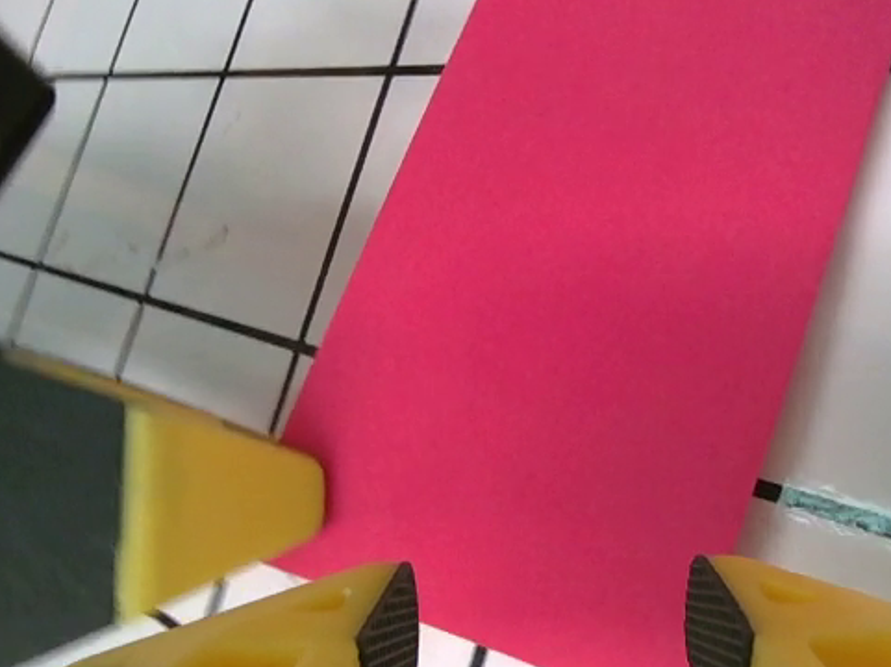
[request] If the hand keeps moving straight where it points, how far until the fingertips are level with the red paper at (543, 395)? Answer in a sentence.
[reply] The approach depth from the fingertips to the red paper is about 8.2 centimetres.
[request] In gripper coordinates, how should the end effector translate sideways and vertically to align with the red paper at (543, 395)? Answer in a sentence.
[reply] To center the red paper at (543, 395) on the tool axis, the gripper moves 0.1 centimetres to the left and 2.0 centimetres down.
